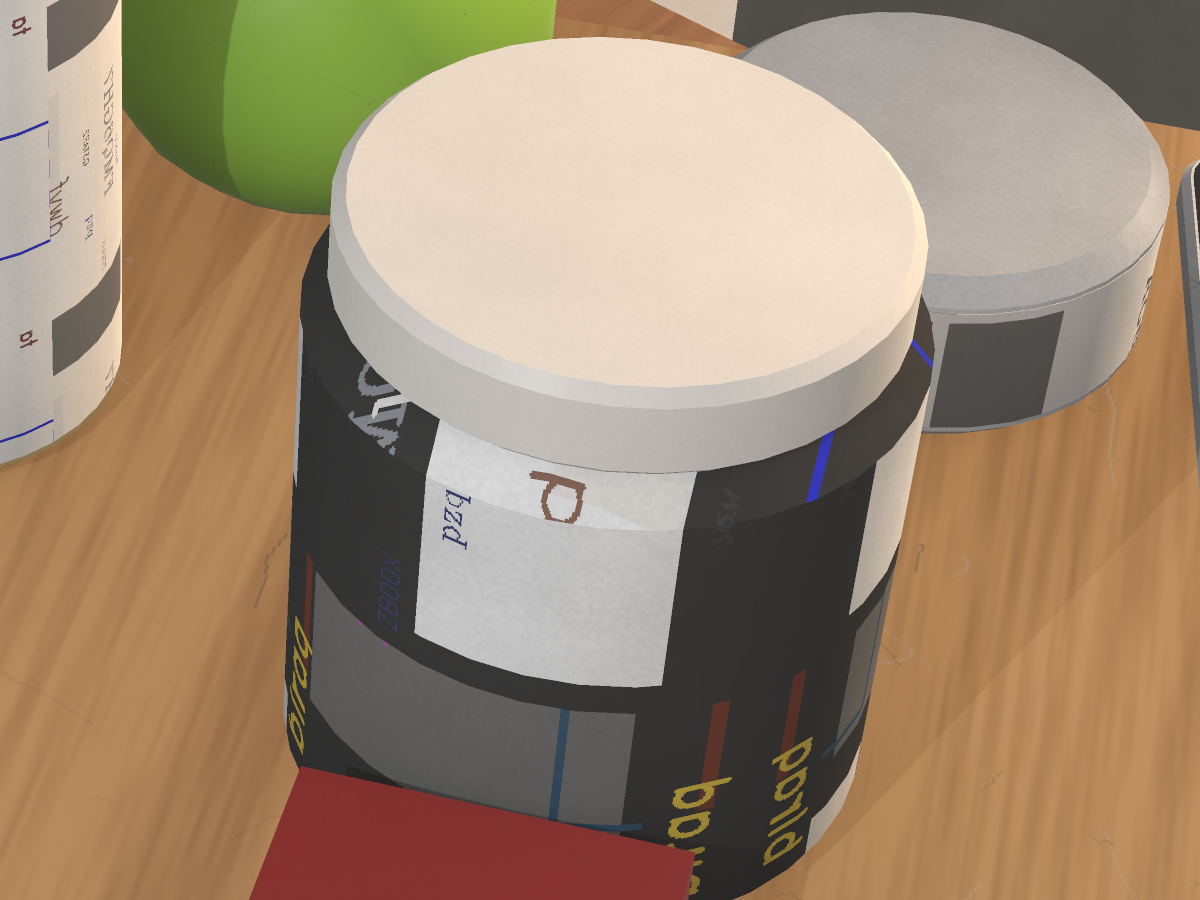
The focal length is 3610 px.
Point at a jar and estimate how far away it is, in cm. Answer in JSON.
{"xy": [606, 448], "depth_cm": 46.9}
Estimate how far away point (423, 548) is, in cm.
48.6
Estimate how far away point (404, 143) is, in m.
0.50
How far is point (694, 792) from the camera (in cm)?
51.0
